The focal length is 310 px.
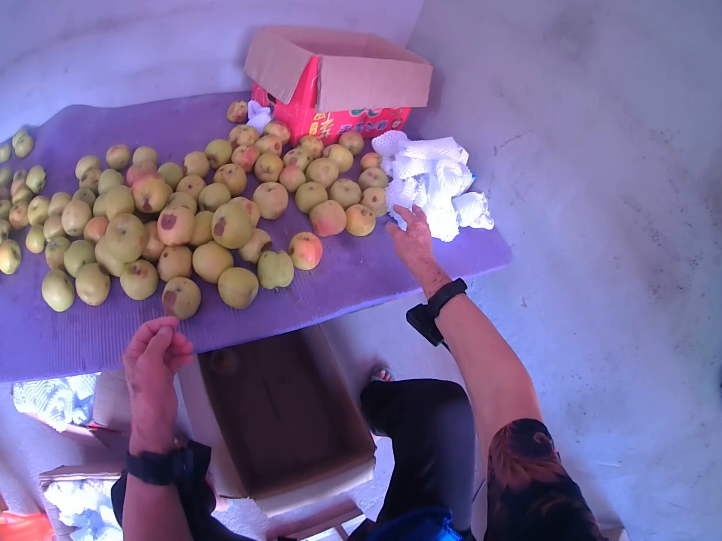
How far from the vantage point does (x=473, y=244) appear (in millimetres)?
696

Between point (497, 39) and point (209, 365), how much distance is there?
1.156 m

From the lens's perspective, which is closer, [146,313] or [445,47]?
[146,313]

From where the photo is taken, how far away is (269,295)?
0.468 m

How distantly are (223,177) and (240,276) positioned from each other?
0.228 meters

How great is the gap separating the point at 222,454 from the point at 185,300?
319 mm

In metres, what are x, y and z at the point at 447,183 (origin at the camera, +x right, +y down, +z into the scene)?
(0.174, -0.172, 0.579)

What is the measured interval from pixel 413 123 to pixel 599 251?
0.725 m

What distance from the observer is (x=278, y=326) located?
1.473ft

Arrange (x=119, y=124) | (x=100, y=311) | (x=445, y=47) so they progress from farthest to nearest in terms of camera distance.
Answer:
(x=445, y=47) → (x=119, y=124) → (x=100, y=311)

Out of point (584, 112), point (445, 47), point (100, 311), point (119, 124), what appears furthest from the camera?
point (445, 47)

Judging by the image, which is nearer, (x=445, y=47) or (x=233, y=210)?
(x=233, y=210)

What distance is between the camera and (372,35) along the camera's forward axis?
2.577 ft

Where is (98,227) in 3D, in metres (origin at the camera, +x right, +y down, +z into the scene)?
(-0.442, -0.071, 0.372)

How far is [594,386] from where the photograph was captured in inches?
21.45

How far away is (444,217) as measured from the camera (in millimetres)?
645

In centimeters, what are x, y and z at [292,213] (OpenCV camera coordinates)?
(-13.1, -11.0, 57.2)

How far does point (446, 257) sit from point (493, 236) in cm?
20.5

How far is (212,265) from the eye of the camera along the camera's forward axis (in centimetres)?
42.1

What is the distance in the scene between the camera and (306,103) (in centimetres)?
59.9

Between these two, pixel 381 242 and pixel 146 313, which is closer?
pixel 146 313

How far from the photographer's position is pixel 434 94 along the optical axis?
2.823 feet

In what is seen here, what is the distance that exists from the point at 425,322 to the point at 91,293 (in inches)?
20.52
